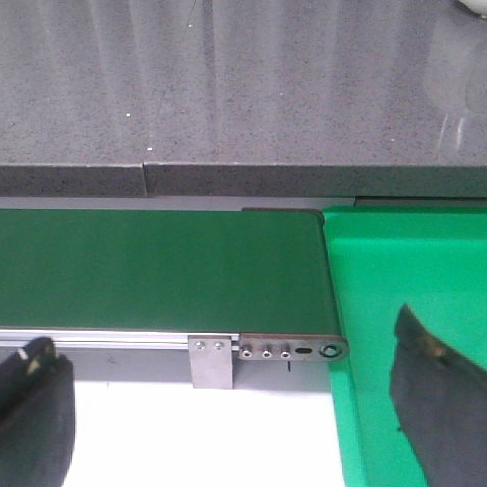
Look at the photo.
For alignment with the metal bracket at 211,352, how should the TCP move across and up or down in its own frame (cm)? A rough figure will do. 1 to the left, then 15 down
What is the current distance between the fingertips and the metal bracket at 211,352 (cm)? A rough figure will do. 28
